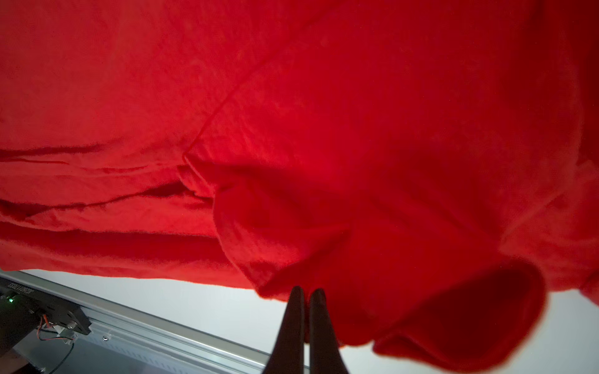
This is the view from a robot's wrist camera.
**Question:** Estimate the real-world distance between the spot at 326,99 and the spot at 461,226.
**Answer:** 9.1 centimetres

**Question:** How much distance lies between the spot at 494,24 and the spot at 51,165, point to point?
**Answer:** 28.2 centimetres

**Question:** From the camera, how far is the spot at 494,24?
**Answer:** 7.5 centimetres

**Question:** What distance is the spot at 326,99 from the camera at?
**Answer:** 9.7 centimetres

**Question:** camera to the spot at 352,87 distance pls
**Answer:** 9.3 centimetres

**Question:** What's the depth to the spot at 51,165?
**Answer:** 16.4 centimetres

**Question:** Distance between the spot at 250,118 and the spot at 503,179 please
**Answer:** 12.0 centimetres

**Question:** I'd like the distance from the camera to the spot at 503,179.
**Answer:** 9.3 centimetres

